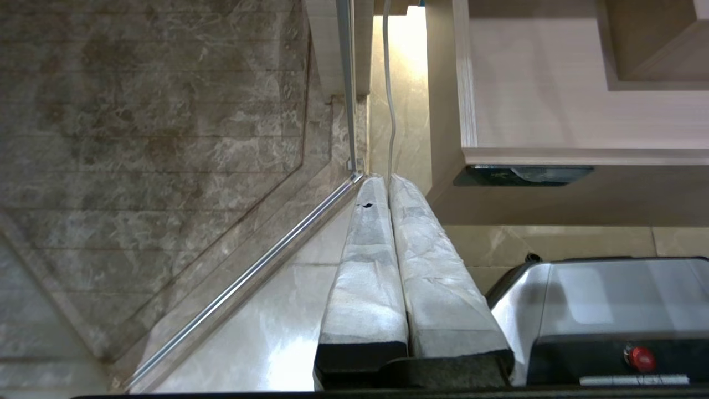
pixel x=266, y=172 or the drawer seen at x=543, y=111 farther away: pixel x=266, y=172
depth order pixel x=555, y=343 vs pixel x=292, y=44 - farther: pixel x=292, y=44
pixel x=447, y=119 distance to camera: 40 centimeters
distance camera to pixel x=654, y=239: 70 centimeters
